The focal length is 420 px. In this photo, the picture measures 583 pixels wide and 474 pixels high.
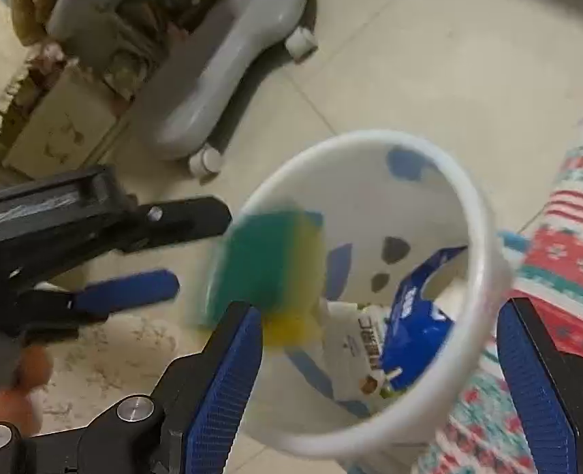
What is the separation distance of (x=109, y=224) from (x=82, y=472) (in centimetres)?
11.1

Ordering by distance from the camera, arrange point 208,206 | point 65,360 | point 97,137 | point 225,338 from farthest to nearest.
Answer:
point 97,137 > point 65,360 > point 208,206 > point 225,338

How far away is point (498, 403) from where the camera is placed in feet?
0.516

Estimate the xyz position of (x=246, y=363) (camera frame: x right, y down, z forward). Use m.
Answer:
(-0.011, 0.029, 0.105)

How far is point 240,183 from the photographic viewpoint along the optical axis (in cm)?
95.3

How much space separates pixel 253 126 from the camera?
3.388 ft

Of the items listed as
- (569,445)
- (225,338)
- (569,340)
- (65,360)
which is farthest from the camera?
(65,360)

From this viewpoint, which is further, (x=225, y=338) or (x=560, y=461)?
(x=225, y=338)

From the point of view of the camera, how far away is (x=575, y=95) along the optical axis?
20.69 inches

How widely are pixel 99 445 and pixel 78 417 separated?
0.539 metres

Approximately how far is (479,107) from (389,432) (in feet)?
1.845

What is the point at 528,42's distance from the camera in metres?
0.616

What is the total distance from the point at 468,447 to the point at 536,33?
26.70 inches

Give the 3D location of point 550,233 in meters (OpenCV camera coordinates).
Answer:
(0.106, 0.001, 0.174)

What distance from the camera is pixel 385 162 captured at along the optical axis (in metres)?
0.287

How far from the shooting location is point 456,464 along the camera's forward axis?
6.21 inches

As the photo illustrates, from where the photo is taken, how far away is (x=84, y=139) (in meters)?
1.237

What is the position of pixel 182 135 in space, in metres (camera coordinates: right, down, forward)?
(-0.239, -0.212, 0.988)

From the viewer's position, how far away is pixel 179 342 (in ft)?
2.075

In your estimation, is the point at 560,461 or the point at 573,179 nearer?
the point at 560,461

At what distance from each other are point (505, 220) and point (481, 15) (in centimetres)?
41.9

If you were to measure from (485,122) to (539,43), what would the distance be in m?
0.163

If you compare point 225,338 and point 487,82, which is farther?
point 487,82
